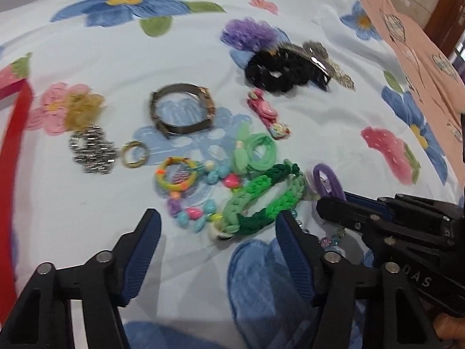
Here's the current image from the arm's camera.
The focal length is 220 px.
<question>What's the watch's width?</question>
<answer>About 59 millimeters across.</answer>
<question>Tell me: the watch or the purple clip, which is nearer the camera?</question>
<answer>The purple clip is in front.</answer>
